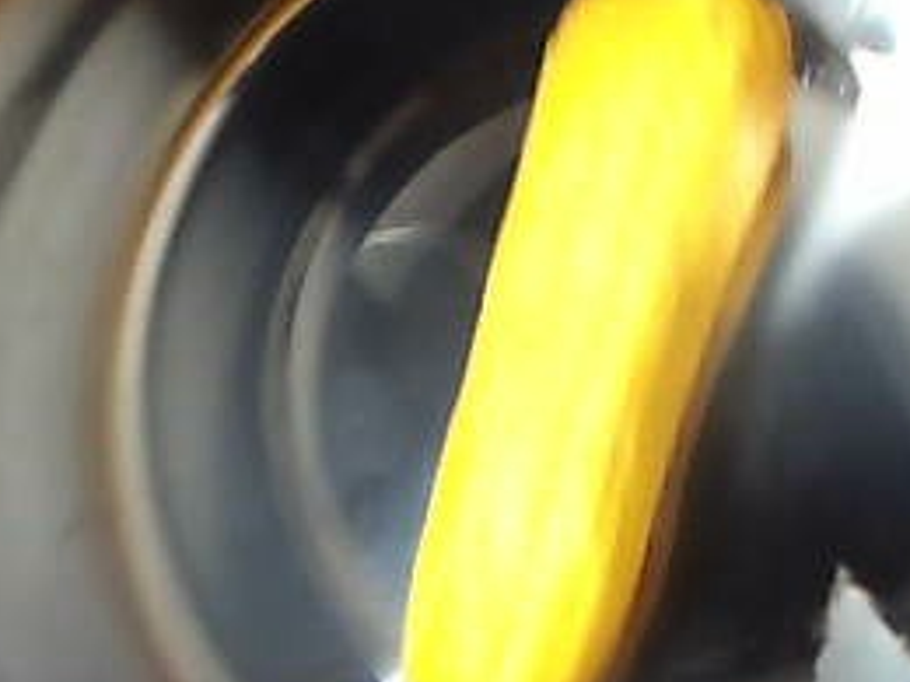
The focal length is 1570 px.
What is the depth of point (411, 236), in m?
0.307
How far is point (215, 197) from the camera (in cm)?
30.4
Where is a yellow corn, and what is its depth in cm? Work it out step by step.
Location: (603, 358)
Opposite edges: (471, 346), (704, 407)
Size in the image = sqrt((704 - 471)^2 + (407 - 346)^2) = 241 px
Physical size: about 3.8 cm
Depth = focal length * physical size / size in the image = 1570 * 3.8 / 241 = 24.8 cm
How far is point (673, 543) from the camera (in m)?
0.273
